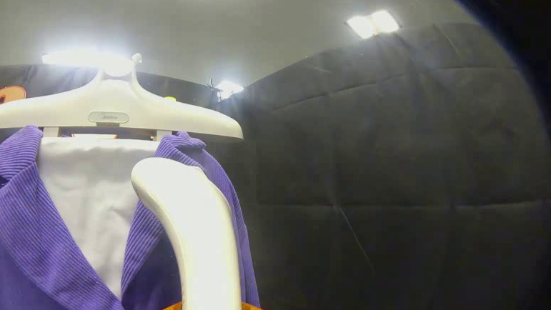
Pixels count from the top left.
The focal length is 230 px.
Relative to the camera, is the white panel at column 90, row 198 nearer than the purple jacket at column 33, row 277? No.
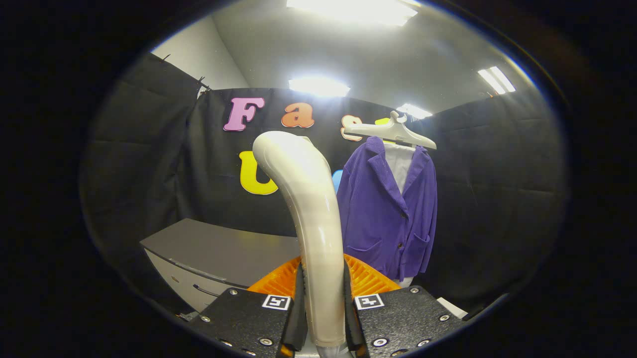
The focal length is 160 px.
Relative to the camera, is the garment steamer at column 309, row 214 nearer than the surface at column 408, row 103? Yes.
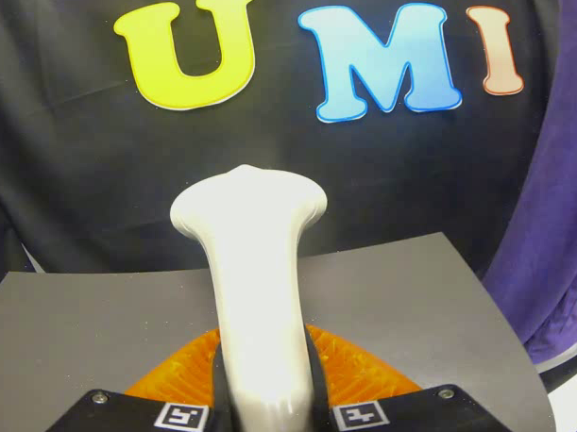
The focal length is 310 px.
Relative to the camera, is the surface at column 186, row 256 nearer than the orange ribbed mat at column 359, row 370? No.
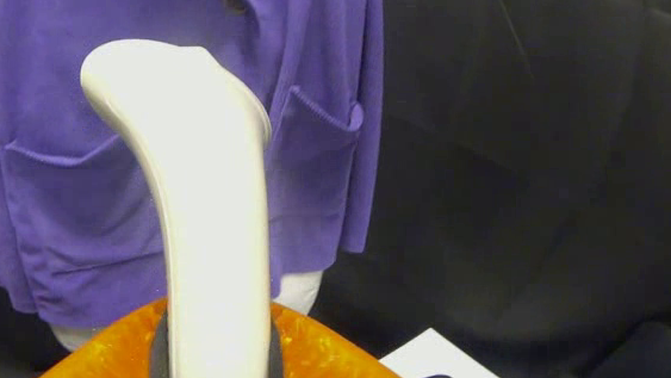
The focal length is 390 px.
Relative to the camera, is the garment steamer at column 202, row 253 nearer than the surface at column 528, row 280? Yes.
